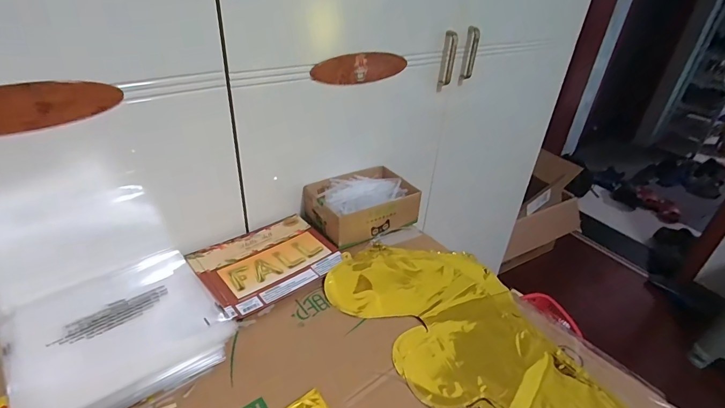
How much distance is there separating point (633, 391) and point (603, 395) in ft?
0.16

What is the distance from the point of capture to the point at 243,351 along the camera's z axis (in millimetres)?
490

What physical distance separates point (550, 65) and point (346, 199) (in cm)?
71.5

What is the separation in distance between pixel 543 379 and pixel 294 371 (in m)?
0.31

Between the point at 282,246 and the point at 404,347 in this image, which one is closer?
the point at 404,347

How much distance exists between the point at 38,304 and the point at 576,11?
49.34 inches

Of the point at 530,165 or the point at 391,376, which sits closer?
the point at 391,376

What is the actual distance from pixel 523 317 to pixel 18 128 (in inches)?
26.68

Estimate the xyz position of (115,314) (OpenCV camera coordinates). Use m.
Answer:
(-0.323, 0.145, 0.502)

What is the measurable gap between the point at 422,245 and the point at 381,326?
0.20 m

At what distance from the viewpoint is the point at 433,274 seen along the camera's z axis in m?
0.62

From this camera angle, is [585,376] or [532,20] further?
[532,20]

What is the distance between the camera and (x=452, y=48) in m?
0.75

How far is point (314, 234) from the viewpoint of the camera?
0.69 metres

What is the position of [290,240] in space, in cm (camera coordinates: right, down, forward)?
(-12.6, 6.3, 67.3)

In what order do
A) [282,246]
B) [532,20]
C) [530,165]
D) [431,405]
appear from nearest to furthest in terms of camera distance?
[431,405]
[282,246]
[532,20]
[530,165]

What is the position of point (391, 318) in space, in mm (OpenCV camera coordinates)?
(42, 165, 553)

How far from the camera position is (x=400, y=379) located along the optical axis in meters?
0.47

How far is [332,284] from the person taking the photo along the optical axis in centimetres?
59.1

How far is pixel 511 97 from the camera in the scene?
114.1 centimetres

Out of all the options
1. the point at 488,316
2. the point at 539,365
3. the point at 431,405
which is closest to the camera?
the point at 431,405

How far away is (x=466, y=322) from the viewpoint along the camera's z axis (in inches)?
21.90

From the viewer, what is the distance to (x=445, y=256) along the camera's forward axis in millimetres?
671
